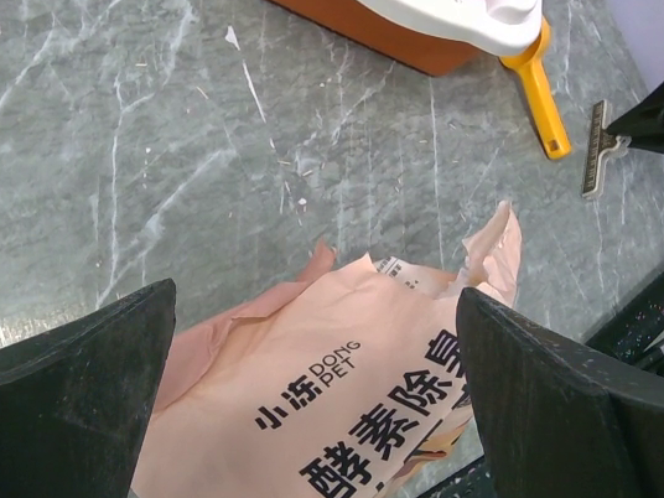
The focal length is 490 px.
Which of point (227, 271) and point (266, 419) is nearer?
point (266, 419)

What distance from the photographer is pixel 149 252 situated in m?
0.350

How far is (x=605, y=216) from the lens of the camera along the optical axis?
0.572 m

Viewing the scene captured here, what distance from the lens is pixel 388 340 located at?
253 millimetres

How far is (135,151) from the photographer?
1.196 feet

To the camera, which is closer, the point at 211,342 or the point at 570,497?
the point at 570,497

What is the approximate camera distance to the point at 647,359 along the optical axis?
51.5cm

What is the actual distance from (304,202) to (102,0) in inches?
9.08

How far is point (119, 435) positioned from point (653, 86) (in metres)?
0.858

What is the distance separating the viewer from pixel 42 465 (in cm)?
8.4

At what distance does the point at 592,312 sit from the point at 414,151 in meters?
0.263

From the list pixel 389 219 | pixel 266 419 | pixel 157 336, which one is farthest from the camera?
pixel 389 219

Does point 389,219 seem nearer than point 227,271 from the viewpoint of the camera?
No

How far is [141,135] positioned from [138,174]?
0.032m

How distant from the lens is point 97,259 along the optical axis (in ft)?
1.099

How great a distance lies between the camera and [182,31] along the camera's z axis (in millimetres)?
407

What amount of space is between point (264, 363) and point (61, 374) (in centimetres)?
14.9

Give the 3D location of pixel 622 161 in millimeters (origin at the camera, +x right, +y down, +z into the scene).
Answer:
(375, -113, 616)

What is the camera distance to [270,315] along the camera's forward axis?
25.3cm

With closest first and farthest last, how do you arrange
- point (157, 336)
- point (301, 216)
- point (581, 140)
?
1. point (157, 336)
2. point (301, 216)
3. point (581, 140)

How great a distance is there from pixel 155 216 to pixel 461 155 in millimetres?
309

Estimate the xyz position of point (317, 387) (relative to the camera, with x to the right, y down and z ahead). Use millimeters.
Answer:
(-7, 64, 227)

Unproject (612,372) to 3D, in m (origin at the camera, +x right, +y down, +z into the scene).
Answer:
(0.048, 0.021, 0.083)
